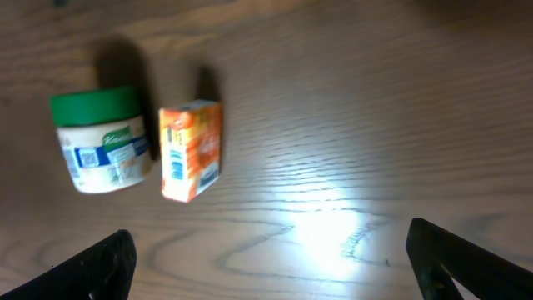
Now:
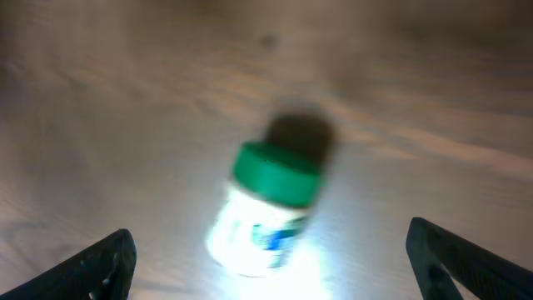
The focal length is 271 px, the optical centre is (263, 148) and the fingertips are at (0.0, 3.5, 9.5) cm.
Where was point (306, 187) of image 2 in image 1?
[110, 99]
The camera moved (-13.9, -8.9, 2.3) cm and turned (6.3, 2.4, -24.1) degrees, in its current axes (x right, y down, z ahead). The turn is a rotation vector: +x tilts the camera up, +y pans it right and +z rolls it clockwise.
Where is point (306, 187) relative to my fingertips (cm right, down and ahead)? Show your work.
Match in image 1: (110, 99)
Lens distortion: small
Corrected for the turn = (110, 99) rotated by (-6.3, -2.4, 24.1) degrees = (127, 68)
Disparity in x = 127 - 306 = -179 px
Pixels from centre = 127 - 263 = -136 px
Depth = (focal length * move right - pixels from centre * move ahead) / disparity = (271 * (-13.9) - (-136) * 2.3) / (-179) = (-3766.9 - (-312.8)) / (-179) = -3454.1 / (-179) = 19.3 cm
Right of the camera = (x - centre x) * depth / focal length = (306 - 263) * 19.3 / 271 = 3.1 cm
Down from the camera = (y - centre y) * depth / focal length = (187 - 148) * 19.3 / 271 = 2.8 cm
From the fingertips = (right, down, depth) - fingertips = (3.1, 2.8, 19.3) - (0.0, 3.5, 9.5) = (3.1, -0.7, 9.8) cm
Would closing now pinch that exact spot? no
